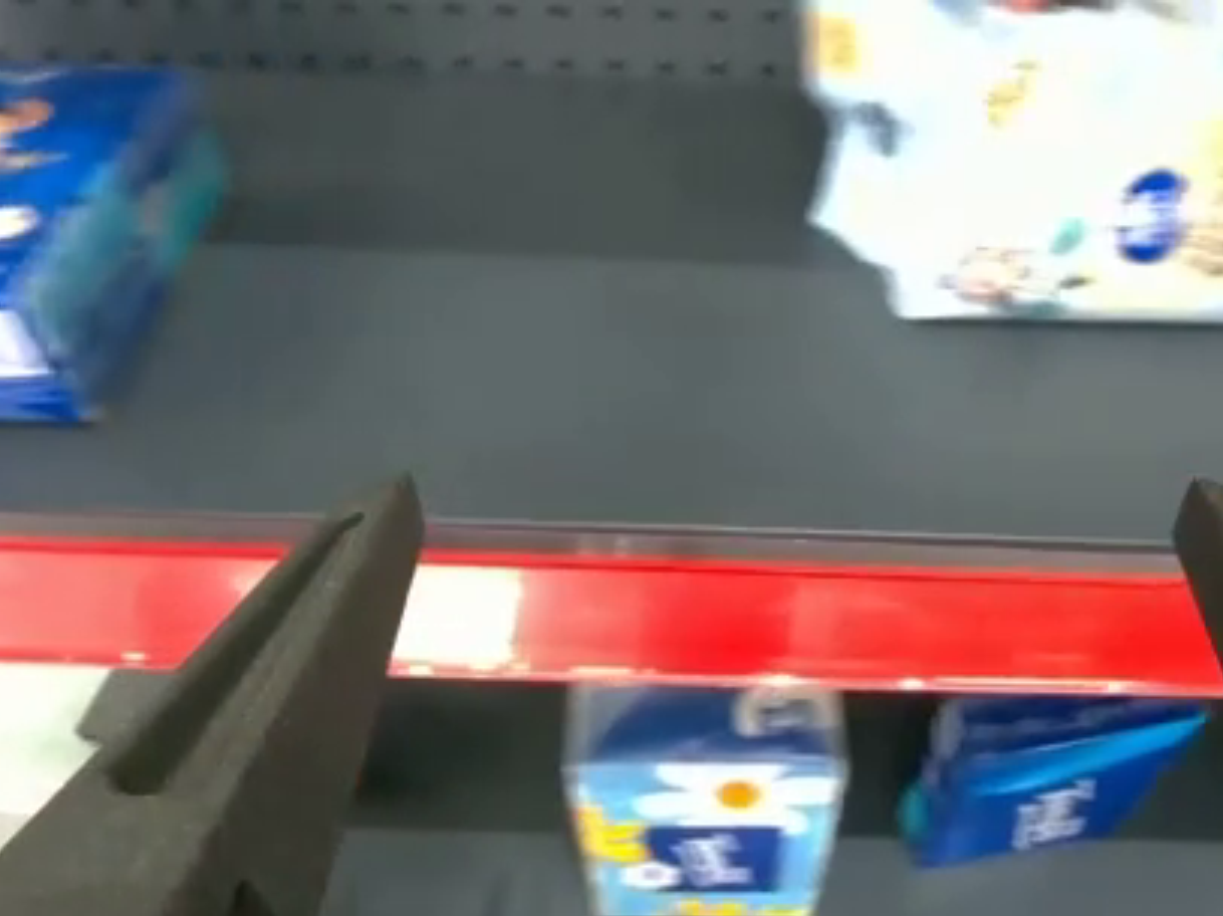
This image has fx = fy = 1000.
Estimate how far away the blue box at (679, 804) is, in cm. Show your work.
True size ~ 14.1 cm
Opposite edges: (570, 804), (838, 804)
Size in pixels = 838 - 570 = 268 px
Depth = focal length * true size / size in pixels = 1000 * 14.1 / 268 = 52.6 cm
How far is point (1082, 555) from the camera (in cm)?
30.5
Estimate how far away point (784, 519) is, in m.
0.307
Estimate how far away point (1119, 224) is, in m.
0.338
